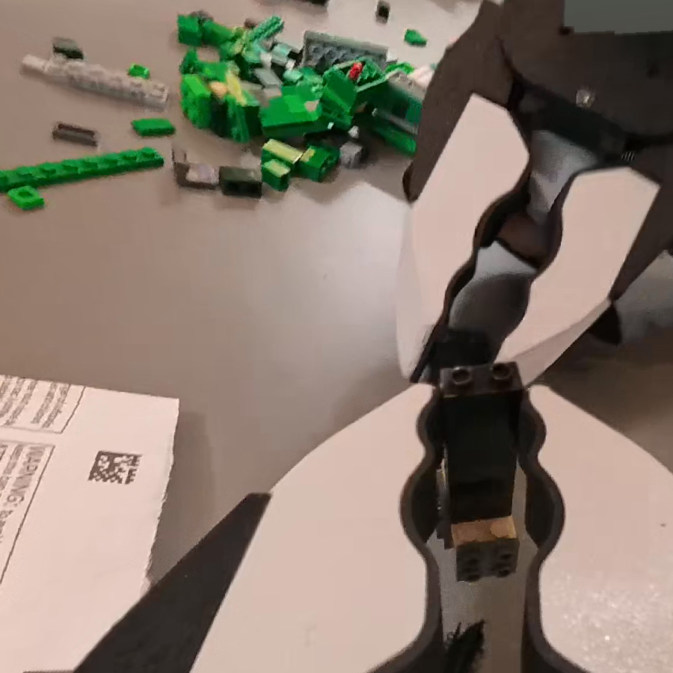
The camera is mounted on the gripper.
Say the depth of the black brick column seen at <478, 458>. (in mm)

Roughly 127 mm.

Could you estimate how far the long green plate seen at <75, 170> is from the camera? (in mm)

About 279 mm.

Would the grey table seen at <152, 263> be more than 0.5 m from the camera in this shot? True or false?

false

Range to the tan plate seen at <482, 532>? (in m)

Roughly 0.136 m from the viewpoint.

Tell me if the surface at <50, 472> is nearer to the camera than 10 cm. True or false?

false

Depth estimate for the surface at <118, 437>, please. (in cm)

Somewhere near 18.4 cm.

